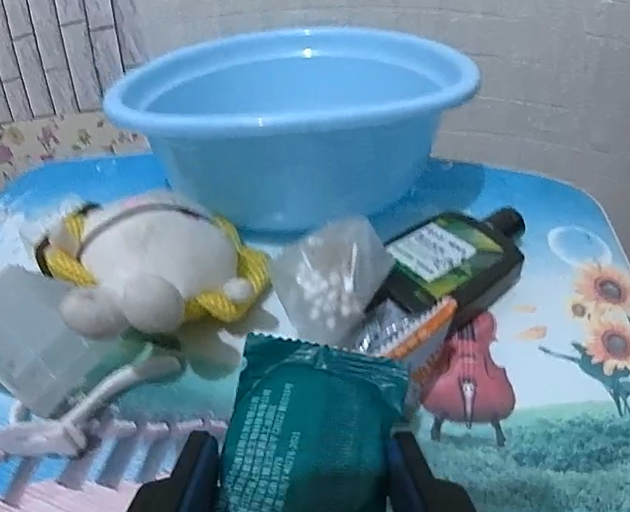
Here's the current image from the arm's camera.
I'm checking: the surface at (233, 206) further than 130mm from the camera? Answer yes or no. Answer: yes
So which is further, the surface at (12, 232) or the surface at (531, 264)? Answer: the surface at (12, 232)
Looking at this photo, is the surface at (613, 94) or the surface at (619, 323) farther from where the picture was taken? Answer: the surface at (613, 94)
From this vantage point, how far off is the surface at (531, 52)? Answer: 663mm
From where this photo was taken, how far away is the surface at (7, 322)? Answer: 197mm
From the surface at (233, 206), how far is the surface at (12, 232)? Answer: 220mm
